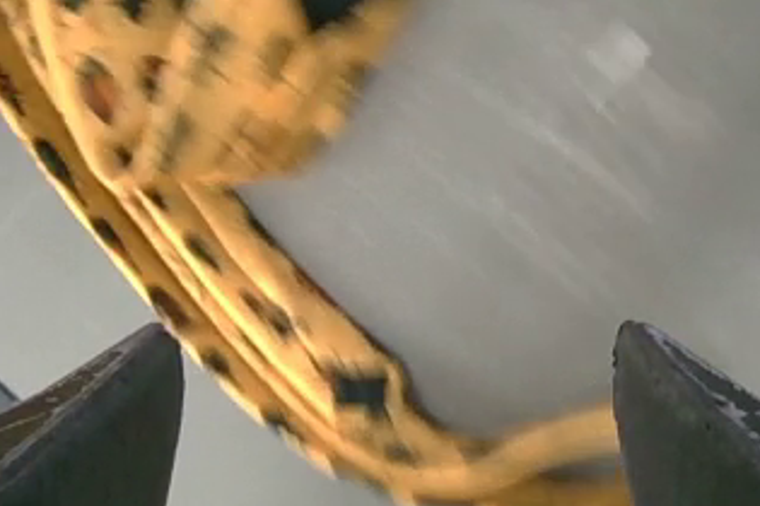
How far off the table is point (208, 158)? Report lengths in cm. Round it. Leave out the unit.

5

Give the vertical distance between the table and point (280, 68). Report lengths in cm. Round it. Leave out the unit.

4

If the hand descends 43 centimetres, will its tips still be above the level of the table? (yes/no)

No

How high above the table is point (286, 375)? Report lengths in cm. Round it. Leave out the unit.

3

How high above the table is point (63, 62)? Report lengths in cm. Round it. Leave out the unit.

6

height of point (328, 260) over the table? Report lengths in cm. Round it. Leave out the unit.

0

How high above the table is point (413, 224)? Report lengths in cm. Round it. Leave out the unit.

0

